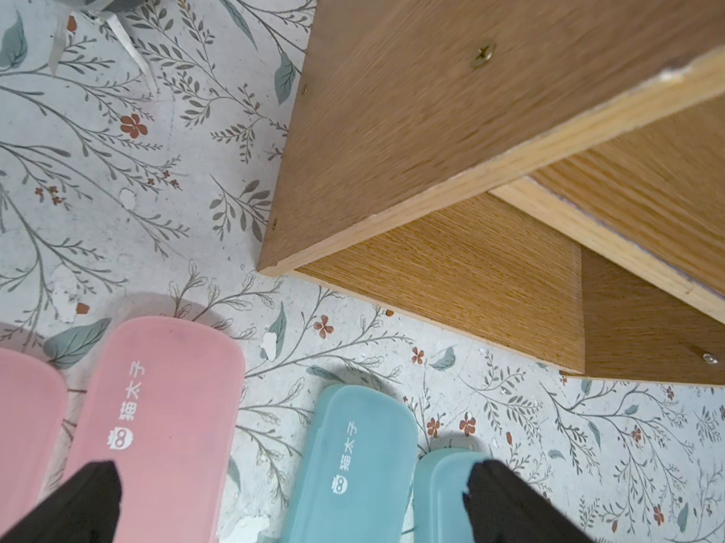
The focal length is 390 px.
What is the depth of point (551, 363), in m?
0.32
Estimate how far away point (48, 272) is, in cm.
19.7
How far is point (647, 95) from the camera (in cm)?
7.0
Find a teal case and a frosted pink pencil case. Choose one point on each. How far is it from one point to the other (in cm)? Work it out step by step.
Teal case: at (340, 540), depth ≈ 23.2 cm
Frosted pink pencil case: at (159, 415), depth ≈ 18.8 cm
Difference across the image ≈ 12.7 cm
Depth difference = 23.2 - 18.8 = 4.4 cm
Total distance = sqrt(difference across the image^2 + depth difference^2) = sqrt(12.7^2 + 4.4^2) = 13.4 cm
